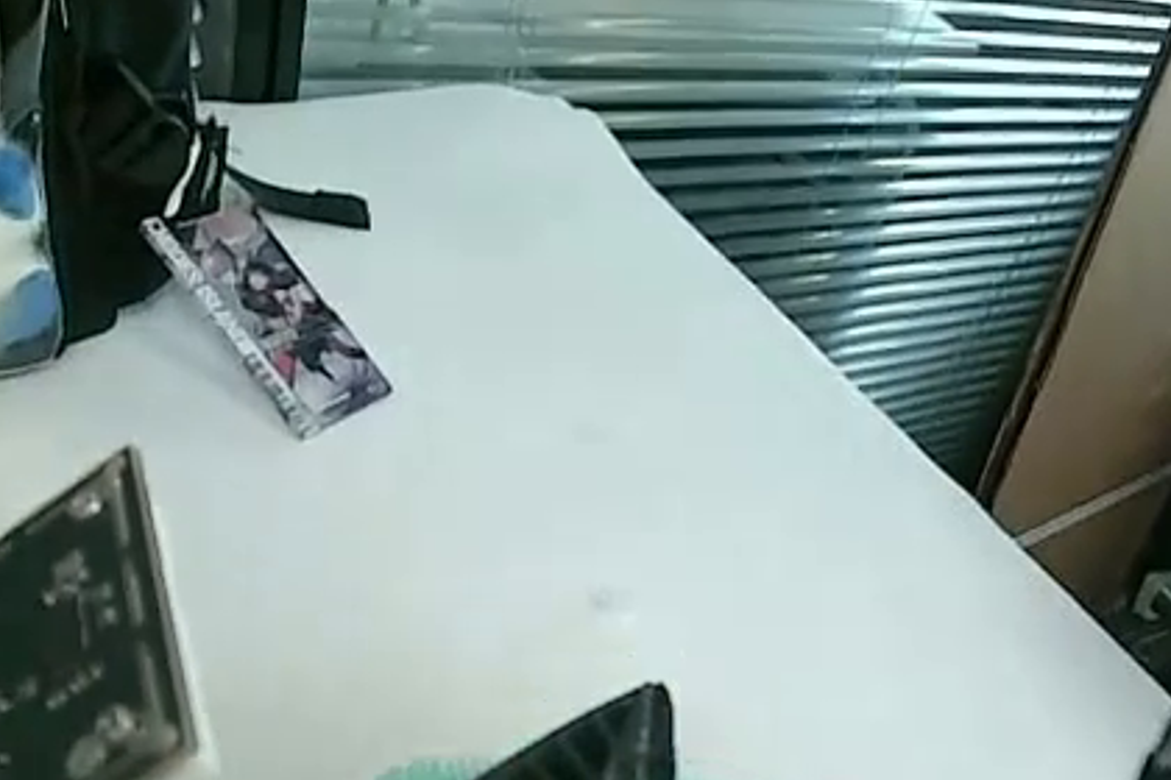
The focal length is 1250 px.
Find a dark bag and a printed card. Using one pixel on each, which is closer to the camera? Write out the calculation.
Dark bag: pixel (115, 82), depth ≈ 44.3 cm
Printed card: pixel (266, 316), depth ≈ 49.9 cm
Depths: 44.3 < 49.9
Answer: dark bag
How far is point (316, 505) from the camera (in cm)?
46.9
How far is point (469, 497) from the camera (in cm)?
49.8
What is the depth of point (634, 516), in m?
0.519
